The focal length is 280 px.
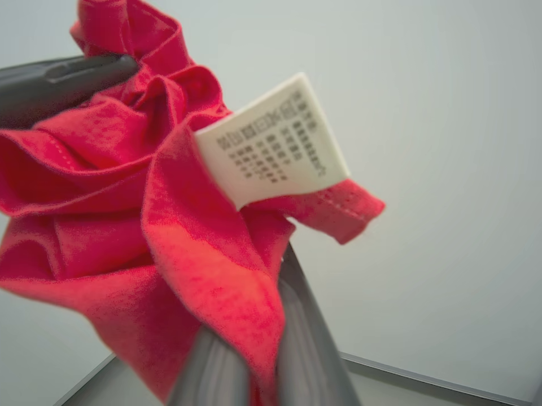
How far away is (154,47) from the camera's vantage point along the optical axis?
119 mm

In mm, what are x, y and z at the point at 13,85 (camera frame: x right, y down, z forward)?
(-95, -43, 92)

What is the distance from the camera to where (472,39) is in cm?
42.6

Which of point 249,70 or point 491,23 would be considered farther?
point 249,70

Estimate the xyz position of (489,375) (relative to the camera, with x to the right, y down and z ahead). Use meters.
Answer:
(0.449, 0.357, 0.573)

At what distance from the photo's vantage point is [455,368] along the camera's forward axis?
0.595 meters

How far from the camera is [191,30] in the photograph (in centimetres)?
56.3

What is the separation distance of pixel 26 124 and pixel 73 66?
0.029m

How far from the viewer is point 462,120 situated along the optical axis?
464 mm

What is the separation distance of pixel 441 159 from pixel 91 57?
20.98 inches

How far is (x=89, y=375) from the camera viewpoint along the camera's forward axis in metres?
0.619

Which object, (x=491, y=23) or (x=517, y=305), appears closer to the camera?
(x=491, y=23)

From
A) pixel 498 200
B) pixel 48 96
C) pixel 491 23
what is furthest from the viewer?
pixel 498 200

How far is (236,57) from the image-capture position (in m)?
0.553

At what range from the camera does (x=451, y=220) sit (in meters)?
0.514

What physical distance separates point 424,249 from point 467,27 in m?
0.378

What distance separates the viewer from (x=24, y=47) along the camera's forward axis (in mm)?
436

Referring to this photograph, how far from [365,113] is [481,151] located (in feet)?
0.647

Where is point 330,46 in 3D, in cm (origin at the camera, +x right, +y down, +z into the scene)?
(10.6, -27.9, 49.3)

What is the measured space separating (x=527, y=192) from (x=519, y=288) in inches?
7.05

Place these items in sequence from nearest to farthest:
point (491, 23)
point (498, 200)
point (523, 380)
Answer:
1. point (491, 23)
2. point (498, 200)
3. point (523, 380)

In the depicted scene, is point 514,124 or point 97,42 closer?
point 97,42

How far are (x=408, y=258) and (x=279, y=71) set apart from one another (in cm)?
44.6
